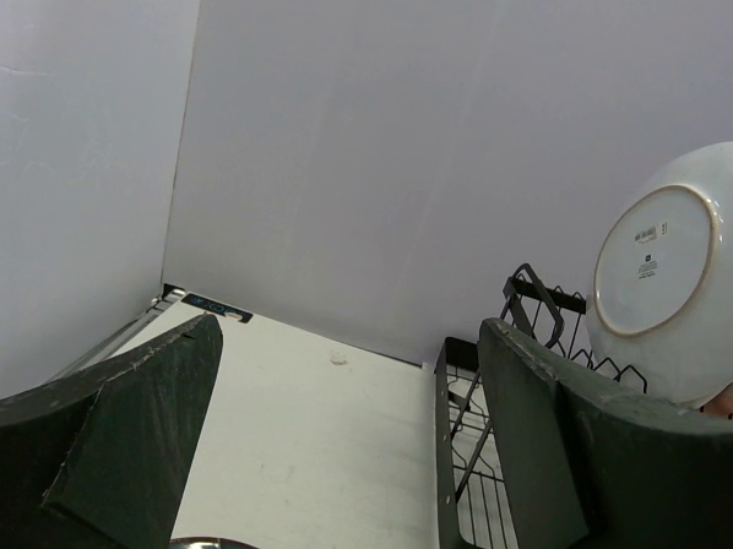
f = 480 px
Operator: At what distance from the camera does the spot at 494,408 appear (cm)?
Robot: about 13.0 centimetres
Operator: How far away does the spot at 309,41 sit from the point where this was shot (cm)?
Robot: about 64.5 centimetres
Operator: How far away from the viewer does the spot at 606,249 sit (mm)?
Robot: about 470 millimetres
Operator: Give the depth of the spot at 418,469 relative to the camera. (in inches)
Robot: about 22.4 inches
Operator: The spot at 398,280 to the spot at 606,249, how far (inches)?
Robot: about 13.7 inches
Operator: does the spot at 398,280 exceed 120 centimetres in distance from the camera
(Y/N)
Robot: N
